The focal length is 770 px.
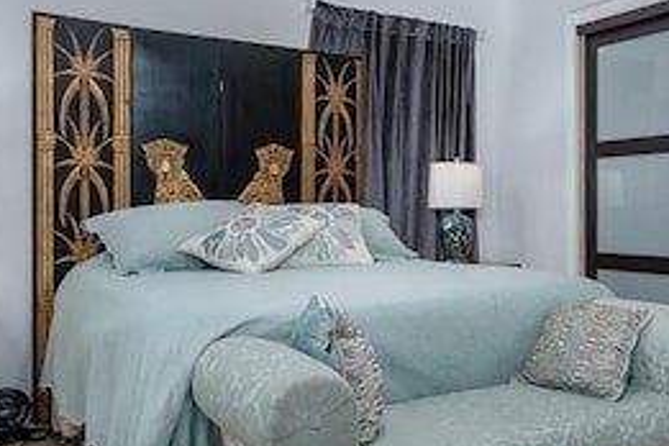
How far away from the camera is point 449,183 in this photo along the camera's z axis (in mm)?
4344

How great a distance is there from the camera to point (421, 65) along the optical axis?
15.1ft

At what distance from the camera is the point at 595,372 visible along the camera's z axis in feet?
7.04

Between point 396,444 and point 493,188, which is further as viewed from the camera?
point 493,188

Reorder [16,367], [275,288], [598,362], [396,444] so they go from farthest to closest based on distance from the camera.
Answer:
[16,367], [275,288], [598,362], [396,444]

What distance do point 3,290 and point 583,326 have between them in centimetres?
265

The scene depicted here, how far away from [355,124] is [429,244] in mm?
821

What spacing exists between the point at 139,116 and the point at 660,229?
263 cm

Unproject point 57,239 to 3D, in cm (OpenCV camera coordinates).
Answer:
(-118, 8, 386)

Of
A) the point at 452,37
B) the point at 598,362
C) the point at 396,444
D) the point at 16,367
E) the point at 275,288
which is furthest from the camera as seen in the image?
the point at 452,37

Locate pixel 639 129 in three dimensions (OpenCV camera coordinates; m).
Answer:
(1.64, -0.51, 3.95)

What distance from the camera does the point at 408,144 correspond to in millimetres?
4562

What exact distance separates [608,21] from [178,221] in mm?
2456

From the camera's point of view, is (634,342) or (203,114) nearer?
(634,342)

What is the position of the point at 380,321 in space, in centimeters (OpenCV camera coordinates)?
(15, 29, 227)

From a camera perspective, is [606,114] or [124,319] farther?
[606,114]

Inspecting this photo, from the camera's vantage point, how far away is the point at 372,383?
196 centimetres

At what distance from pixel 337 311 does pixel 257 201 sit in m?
2.00

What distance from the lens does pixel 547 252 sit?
454cm

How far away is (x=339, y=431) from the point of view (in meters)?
1.55

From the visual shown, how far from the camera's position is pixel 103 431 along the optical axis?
2434 millimetres

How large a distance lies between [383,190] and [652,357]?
244cm

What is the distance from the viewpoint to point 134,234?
3.46 meters
